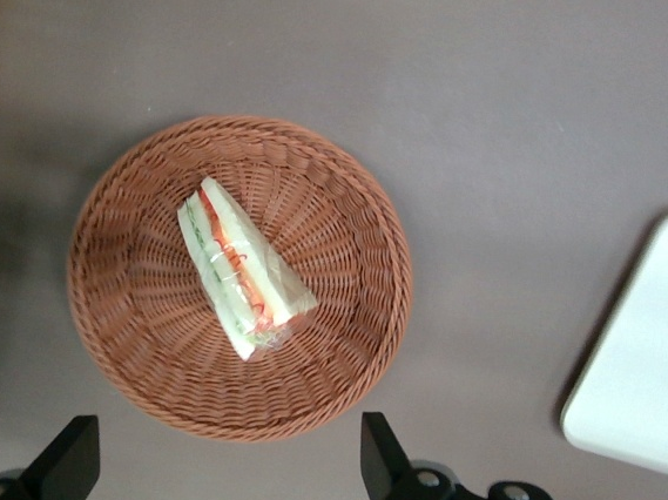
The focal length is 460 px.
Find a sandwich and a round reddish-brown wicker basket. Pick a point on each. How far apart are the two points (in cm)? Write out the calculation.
Sandwich: at (240, 268), depth ≈ 33.6 cm
Round reddish-brown wicker basket: at (351, 248), depth ≈ 42.4 cm
Offset across the image ≈ 9.4 cm
Depth offset = 42.4 - 33.6 = 8.8 cm
Distance = √(offset across the image² + depth offset²) = √(9.4² + 8.8²) = 12.9 cm
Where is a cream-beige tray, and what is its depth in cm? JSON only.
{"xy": [633, 389], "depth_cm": 47.1}
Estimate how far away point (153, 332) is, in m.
0.443
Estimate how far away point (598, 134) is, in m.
0.415
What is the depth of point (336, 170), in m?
0.361
